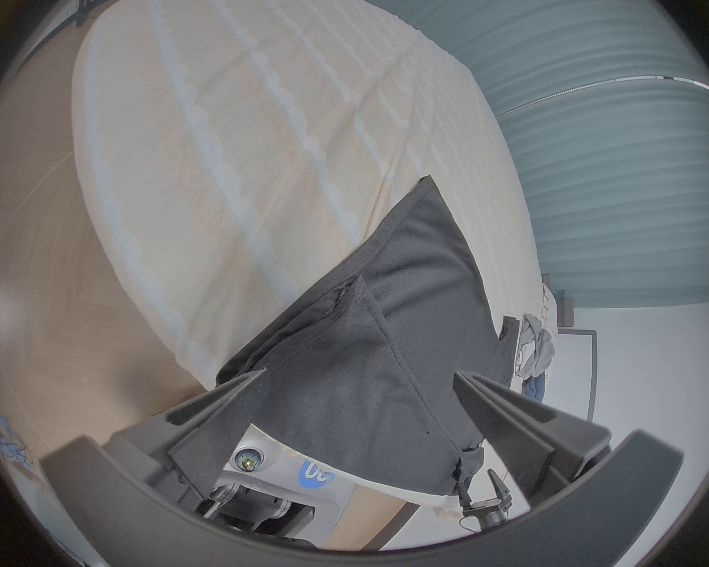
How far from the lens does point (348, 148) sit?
0.169 metres

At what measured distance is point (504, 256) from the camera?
0.450 metres

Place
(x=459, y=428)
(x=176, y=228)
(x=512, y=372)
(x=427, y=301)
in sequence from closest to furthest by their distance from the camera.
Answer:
1. (x=176, y=228)
2. (x=427, y=301)
3. (x=459, y=428)
4. (x=512, y=372)

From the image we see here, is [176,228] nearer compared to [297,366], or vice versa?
[176,228]

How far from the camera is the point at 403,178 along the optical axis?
21.3 centimetres

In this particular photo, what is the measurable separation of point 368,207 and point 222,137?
0.135 metres

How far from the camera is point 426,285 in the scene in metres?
0.219

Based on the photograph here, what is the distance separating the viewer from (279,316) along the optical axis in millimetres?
133

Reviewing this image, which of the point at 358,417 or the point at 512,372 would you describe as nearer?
the point at 358,417

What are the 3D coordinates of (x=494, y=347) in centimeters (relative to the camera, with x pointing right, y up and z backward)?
(30.2, -14.1, -36.9)

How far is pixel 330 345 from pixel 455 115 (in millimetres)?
540

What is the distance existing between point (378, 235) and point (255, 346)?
5.41 inches

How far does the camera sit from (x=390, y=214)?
0.195 meters

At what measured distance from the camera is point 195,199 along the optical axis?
10.1 cm

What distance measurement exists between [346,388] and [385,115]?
0.987ft

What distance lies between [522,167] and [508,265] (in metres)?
1.151

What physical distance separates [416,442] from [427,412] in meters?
0.042

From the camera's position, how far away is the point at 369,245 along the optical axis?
176mm

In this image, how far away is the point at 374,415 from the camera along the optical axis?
16.8 centimetres

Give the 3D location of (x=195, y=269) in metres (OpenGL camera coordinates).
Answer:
(-0.097, 0.008, -0.103)

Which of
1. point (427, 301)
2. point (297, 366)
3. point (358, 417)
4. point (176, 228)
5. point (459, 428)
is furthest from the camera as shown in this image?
point (459, 428)

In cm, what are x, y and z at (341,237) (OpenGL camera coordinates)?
(-1.0, 3.8, -16.4)

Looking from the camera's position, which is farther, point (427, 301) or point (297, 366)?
point (427, 301)
